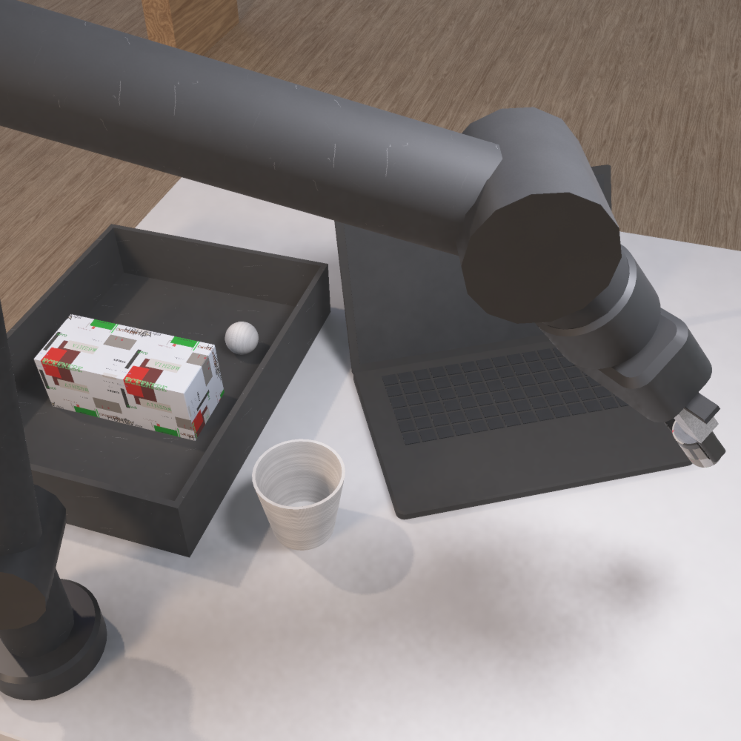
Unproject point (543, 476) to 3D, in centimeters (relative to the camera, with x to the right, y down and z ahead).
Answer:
(17.9, 10.9, 95.5)

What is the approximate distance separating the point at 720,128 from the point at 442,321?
2267 millimetres

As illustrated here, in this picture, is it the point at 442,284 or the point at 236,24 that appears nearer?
the point at 442,284

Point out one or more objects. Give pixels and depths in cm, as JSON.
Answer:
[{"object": "cup", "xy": [299, 485], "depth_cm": 93.3}]

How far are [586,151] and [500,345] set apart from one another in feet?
6.389

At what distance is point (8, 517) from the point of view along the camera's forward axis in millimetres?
669

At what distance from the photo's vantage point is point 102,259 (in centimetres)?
118.6

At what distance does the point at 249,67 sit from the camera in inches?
131.93

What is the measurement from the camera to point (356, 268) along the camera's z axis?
1038 mm

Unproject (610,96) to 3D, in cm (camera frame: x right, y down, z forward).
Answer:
(81.3, -92.9, 313.7)

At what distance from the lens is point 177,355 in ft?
3.278

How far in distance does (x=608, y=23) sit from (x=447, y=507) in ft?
10.408

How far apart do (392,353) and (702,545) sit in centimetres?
39.5

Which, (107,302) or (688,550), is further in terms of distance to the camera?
(107,302)

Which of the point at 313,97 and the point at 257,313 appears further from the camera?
the point at 257,313

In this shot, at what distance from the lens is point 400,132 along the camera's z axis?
1.499ft

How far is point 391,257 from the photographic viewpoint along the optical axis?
1.043m

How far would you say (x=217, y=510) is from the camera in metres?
0.942
